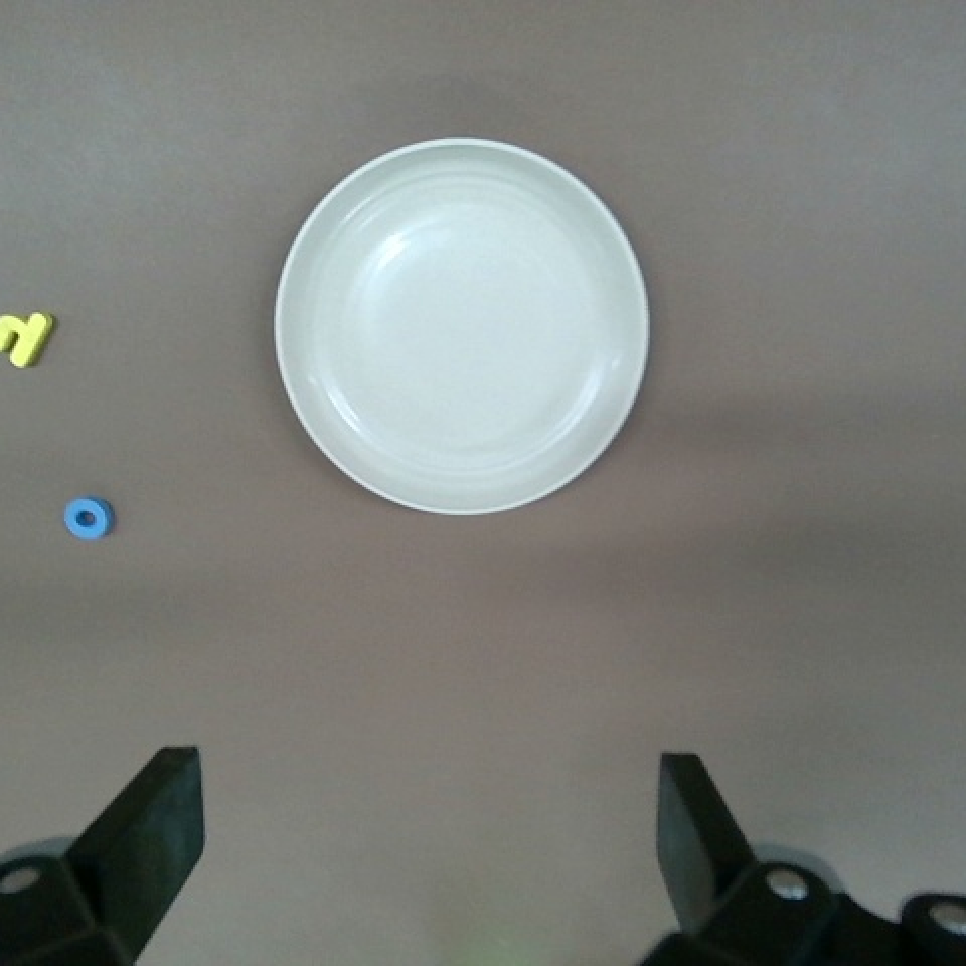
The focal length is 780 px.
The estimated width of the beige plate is 20.0 centimeters.
